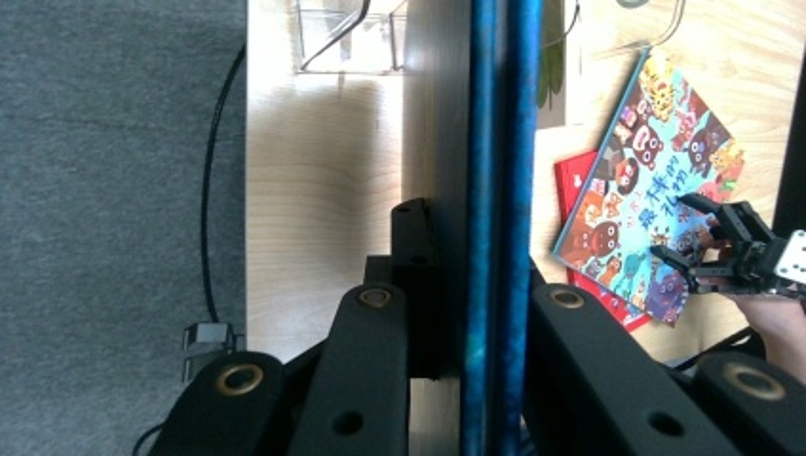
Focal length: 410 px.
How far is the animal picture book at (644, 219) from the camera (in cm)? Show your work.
Real size ≈ 26.5 cm
Endpoints: (612, 291), (700, 97)
Size in pixels = √((700 − 612)² + (291 − 97)²) = 213 px
Distance from the camera = focal length × real size / size in pixels = 410 × 26.5 / 213 = 51.0 cm
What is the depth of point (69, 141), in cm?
78.2
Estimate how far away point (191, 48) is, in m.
0.84
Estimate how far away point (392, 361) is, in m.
0.06
